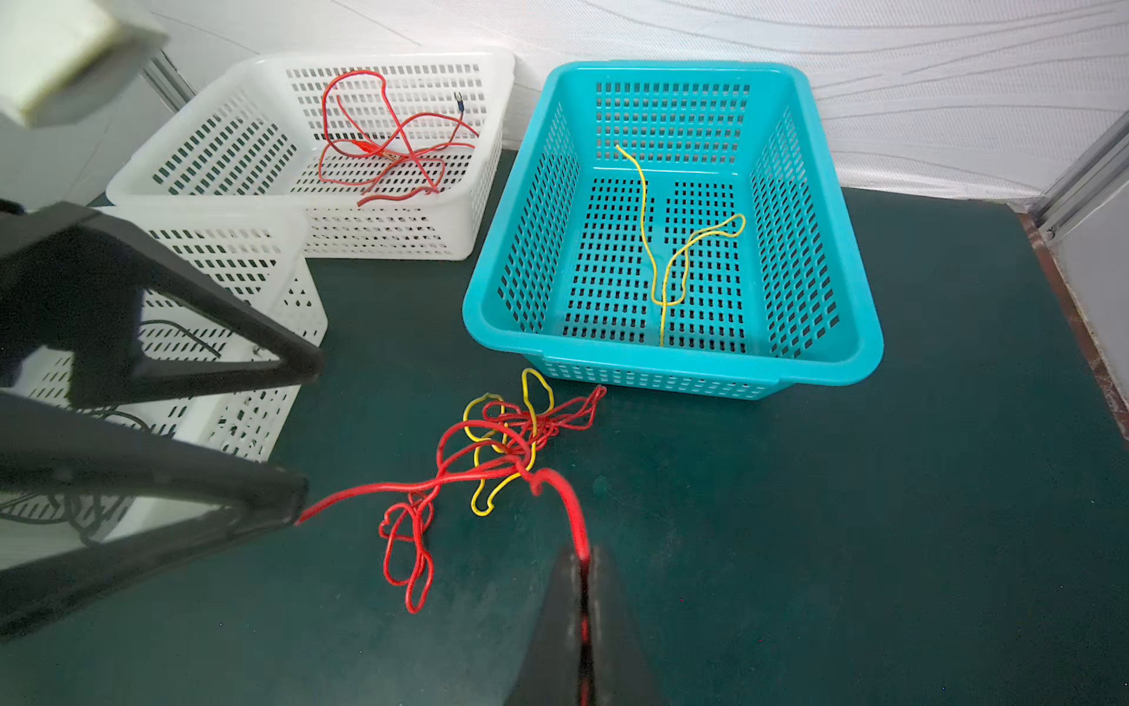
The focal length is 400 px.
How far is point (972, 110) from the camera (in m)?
0.401
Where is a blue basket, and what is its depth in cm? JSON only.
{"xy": [719, 128], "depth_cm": 44.6}
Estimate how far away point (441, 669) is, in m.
0.248
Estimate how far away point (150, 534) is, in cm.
10.3
